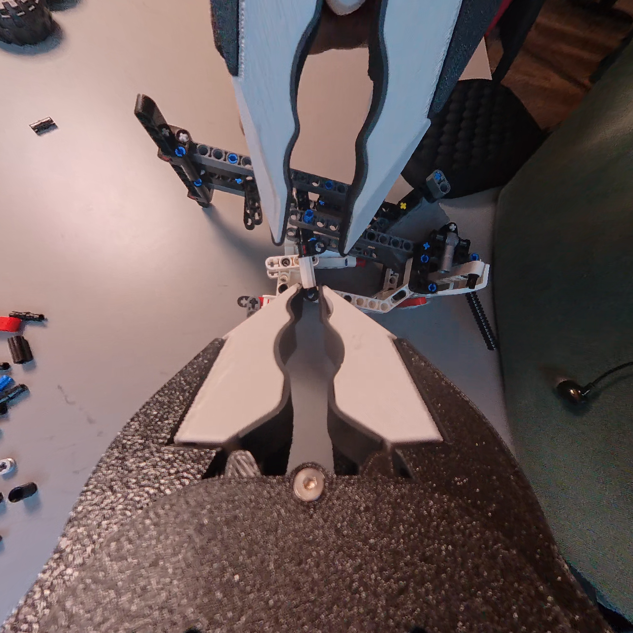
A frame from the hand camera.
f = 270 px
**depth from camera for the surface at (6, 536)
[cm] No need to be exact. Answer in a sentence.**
In camera coordinates, the surface at (6, 536) has a depth of 14 cm.

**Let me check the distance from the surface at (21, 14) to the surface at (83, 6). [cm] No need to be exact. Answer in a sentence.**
In the real scene, the surface at (21, 14) and the surface at (83, 6) are separated by 7 cm, point to point.

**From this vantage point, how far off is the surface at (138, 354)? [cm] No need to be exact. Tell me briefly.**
The surface at (138, 354) sits 17 cm from the camera.

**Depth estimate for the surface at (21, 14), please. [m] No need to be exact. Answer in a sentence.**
The surface at (21, 14) lies at roughly 0.21 m from the camera.

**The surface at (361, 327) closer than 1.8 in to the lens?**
no

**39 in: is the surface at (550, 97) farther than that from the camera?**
yes

